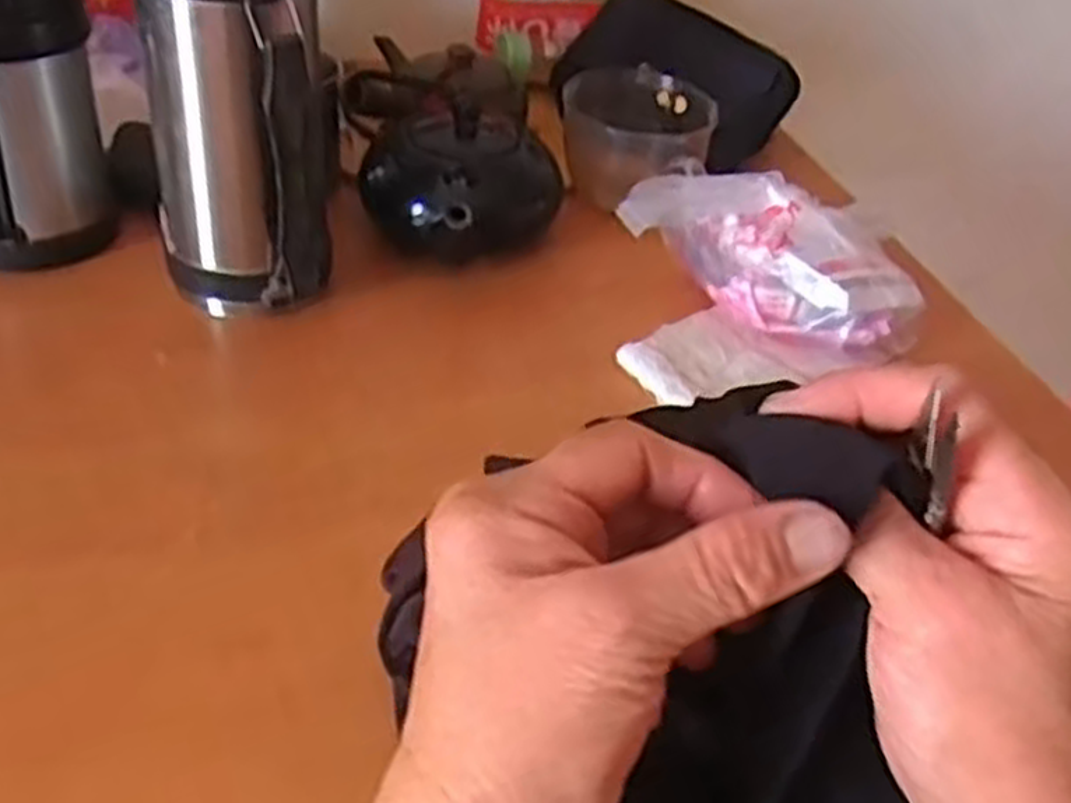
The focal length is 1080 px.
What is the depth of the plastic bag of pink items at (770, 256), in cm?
62.0
